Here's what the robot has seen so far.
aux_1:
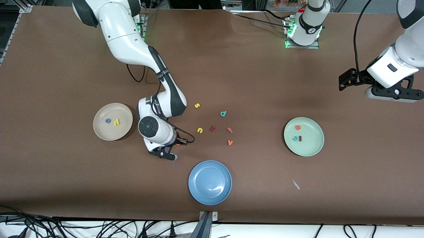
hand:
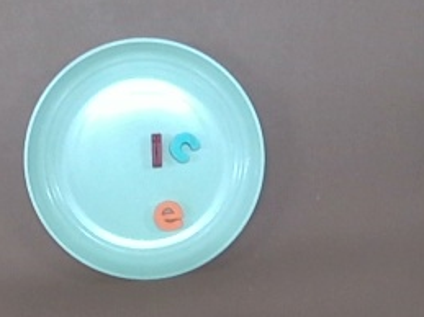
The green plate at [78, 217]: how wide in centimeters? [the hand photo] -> 19.6 centimetres
